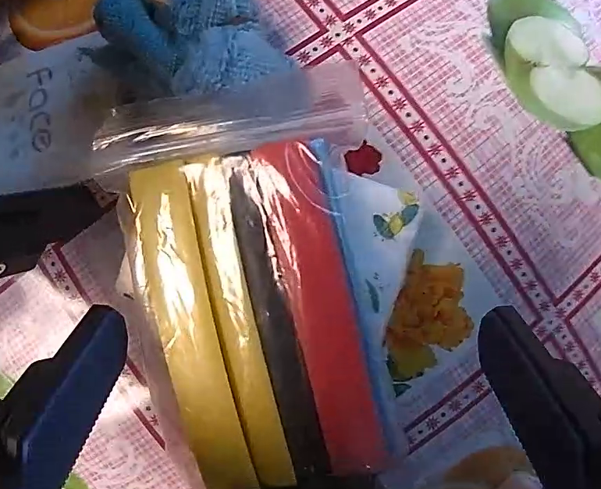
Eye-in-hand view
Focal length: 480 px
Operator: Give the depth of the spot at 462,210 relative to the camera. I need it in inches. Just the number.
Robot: 5.9
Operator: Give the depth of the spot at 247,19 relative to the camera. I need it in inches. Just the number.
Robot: 4.3
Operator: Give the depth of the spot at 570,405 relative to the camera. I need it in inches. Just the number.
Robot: 3.0
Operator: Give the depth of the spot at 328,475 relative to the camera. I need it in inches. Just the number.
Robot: 4.1
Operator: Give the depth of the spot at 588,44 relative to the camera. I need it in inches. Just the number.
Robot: 6.0
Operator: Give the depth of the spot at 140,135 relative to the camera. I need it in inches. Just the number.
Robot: 4.1
